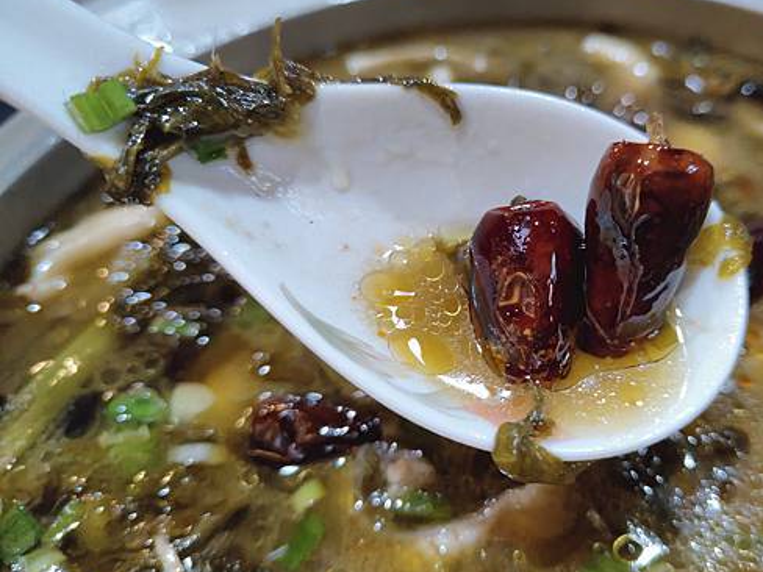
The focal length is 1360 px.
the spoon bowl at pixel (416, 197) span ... 7.4 centimetres
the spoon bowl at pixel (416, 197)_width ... 4.1 centimetres
